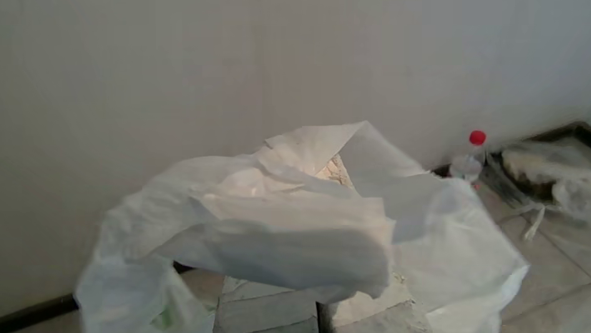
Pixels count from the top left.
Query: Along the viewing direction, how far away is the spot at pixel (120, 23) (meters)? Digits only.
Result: 0.53
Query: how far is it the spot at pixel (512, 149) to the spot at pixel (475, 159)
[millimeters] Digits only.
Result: 218
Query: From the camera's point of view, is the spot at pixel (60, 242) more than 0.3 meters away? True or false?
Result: True.
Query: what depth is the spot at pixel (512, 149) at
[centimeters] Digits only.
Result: 109
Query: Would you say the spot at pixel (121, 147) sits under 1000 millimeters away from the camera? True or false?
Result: True.
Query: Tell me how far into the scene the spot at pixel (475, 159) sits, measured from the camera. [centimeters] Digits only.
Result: 95
